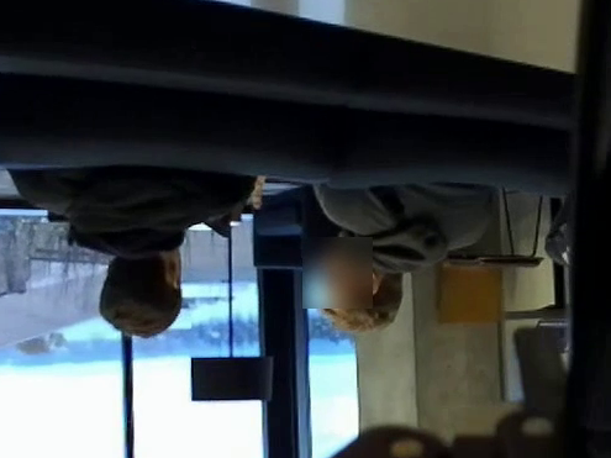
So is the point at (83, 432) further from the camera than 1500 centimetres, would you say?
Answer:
No.
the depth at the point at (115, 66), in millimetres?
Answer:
1838 millimetres.
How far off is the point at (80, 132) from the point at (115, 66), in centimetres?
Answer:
16.7 centimetres.
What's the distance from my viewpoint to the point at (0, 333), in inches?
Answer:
247.6 inches.
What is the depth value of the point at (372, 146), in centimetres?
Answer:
215.3 centimetres.
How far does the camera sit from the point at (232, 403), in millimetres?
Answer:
6534 millimetres.
